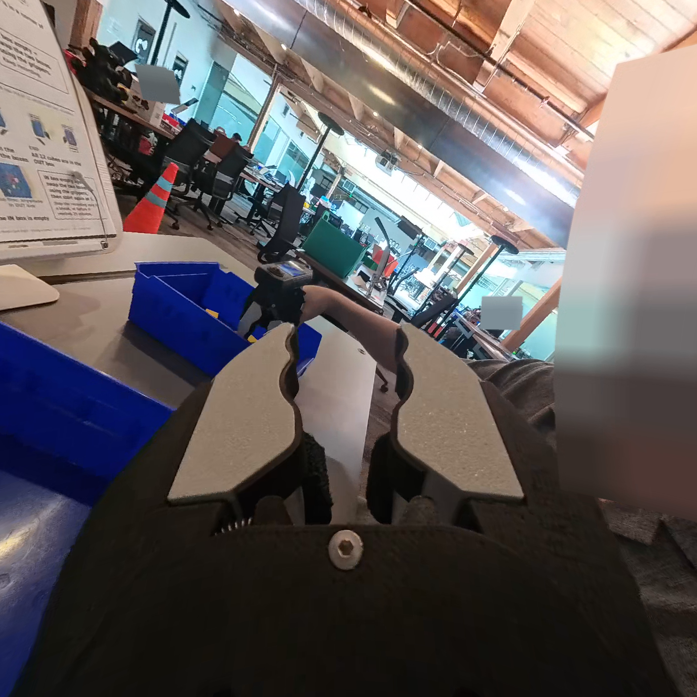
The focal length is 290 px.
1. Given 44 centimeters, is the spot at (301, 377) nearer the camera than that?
no
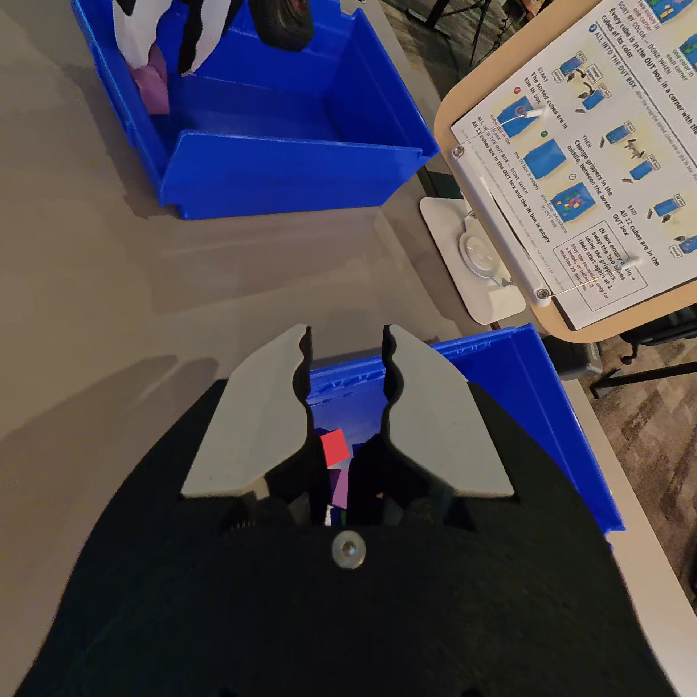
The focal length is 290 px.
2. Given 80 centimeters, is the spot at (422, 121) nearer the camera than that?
yes
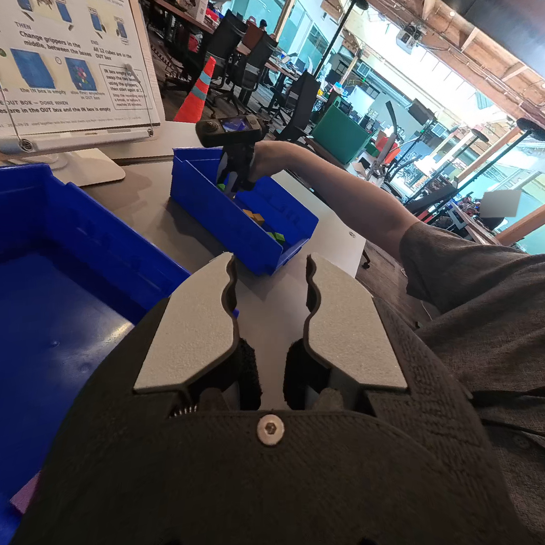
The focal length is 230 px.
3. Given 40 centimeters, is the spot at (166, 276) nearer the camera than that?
yes
